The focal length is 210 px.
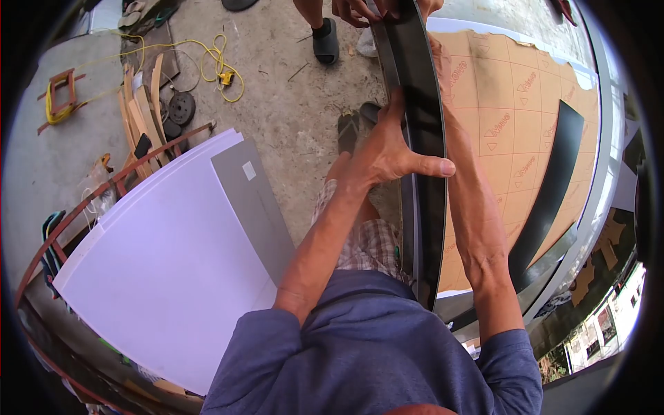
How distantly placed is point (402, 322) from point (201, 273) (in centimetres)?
89.0

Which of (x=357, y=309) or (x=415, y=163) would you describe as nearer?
(x=415, y=163)

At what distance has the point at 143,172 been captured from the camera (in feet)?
2.69

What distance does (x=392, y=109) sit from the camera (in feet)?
0.82

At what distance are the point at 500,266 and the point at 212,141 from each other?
1.18 metres

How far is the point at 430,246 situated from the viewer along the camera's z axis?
55.4 cm

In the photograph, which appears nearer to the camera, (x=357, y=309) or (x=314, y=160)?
(x=357, y=309)

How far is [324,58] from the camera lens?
817mm

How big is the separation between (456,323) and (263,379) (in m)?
0.76

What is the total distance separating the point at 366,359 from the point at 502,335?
0.17 meters

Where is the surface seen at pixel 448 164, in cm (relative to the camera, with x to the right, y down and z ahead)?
(13.5, -5.5, 20.4)

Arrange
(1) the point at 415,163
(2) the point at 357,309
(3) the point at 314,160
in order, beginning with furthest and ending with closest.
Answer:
(3) the point at 314,160 > (2) the point at 357,309 > (1) the point at 415,163

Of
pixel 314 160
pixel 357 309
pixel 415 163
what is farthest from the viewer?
pixel 314 160

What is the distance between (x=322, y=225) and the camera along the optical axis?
11.63 inches

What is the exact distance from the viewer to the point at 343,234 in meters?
0.31

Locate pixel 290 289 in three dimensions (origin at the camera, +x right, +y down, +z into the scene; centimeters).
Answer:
(-5.9, 12.3, 32.8)

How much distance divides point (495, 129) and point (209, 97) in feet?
4.46

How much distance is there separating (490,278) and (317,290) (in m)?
0.28

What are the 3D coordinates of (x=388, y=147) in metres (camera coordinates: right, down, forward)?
(0.074, -0.081, 0.240)

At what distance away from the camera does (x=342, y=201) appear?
277mm

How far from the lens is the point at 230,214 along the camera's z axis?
992mm

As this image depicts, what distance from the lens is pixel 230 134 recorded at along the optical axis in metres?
1.04
